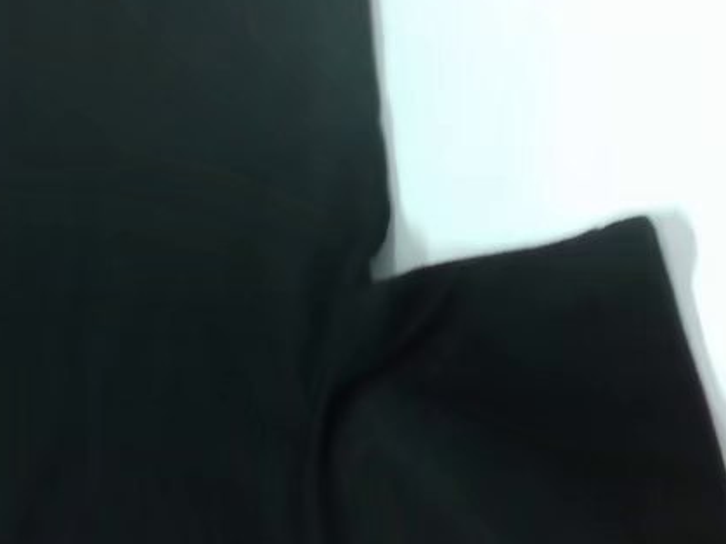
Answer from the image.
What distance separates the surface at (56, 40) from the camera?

The surface at (56, 40) sits about 41.3 centimetres away.

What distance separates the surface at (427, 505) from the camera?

The surface at (427, 505) sits about 27.3 centimetres away.

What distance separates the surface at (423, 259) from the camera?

The surface at (423, 259) sits about 29.7 centimetres away.

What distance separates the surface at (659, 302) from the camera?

The surface at (659, 302) sits about 25.7 centimetres away.

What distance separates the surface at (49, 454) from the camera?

The surface at (49, 454) sits about 34.7 centimetres away.

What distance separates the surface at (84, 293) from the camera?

The surface at (84, 293) sits about 36.1 centimetres away.

